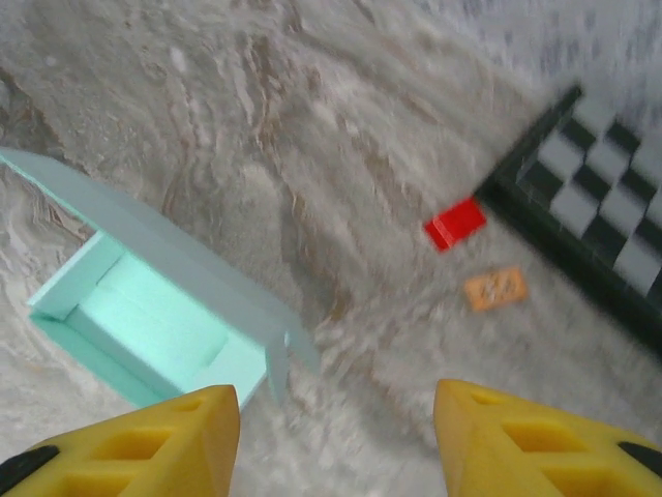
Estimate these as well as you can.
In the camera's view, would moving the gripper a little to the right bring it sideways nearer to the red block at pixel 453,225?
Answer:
yes
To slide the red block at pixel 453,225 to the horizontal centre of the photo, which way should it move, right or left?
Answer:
left
